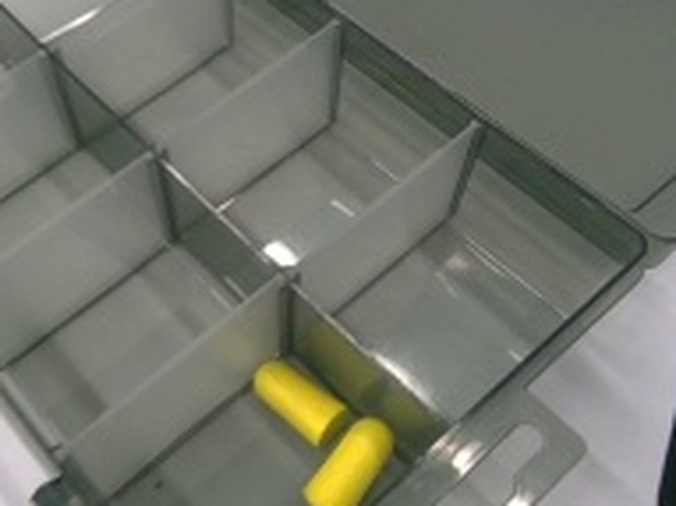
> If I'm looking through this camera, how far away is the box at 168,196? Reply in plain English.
Depth: 199 millimetres.
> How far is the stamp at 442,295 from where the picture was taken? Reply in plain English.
I'd need a view that shows the stamp, and this one doesn't.
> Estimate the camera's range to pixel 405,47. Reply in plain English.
I'd say 262 millimetres.
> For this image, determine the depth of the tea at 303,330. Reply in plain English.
I can't see the tea here.
